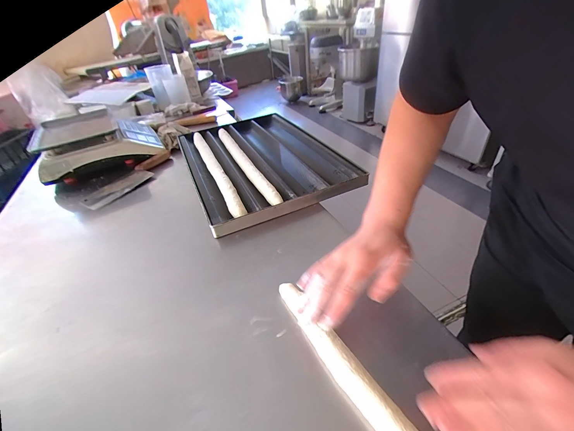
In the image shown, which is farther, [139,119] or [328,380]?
[139,119]

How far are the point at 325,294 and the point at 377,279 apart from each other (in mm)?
68

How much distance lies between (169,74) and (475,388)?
5.592 ft

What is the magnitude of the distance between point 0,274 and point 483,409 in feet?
2.689

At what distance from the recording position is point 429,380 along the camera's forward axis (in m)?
0.280

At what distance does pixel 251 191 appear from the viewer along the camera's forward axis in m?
0.678

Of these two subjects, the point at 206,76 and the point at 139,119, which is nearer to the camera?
the point at 139,119

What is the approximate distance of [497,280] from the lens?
1.720 feet

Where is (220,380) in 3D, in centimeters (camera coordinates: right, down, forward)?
(-8.5, 21.2, 34.8)

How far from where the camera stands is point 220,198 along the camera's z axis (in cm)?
65.0

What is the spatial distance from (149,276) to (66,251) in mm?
230

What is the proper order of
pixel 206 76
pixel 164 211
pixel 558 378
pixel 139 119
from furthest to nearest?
pixel 206 76
pixel 139 119
pixel 164 211
pixel 558 378

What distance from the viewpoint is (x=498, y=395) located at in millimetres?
250

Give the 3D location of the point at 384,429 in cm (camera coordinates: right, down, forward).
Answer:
(10.2, 22.2, 28.2)

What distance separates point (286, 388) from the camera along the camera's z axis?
336 millimetres

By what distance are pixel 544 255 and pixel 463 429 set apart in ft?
0.997

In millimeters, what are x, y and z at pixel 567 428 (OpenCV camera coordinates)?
(237, 180, 228)

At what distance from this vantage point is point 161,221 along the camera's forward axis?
65.3cm

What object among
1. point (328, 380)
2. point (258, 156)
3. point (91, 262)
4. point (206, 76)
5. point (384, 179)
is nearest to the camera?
point (328, 380)

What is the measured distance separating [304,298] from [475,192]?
2320mm

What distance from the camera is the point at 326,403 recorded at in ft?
1.068

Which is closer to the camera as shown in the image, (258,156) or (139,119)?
(258,156)

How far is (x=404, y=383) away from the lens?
34.2cm
